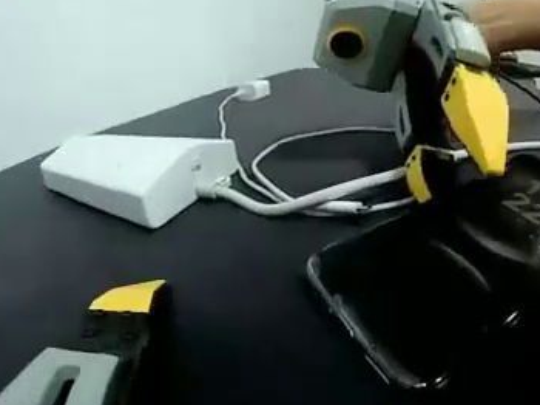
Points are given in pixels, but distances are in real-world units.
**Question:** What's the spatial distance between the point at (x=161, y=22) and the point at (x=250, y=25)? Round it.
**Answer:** 29 cm

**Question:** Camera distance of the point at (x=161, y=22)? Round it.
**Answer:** 59 cm

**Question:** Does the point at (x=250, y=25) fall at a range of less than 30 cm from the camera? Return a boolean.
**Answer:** False

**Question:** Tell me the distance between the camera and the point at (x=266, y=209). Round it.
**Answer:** 20 cm

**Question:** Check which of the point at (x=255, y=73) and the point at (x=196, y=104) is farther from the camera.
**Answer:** The point at (x=255, y=73)

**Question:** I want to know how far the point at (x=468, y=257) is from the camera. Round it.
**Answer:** 11 cm

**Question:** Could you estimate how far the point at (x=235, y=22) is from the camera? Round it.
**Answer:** 74 cm

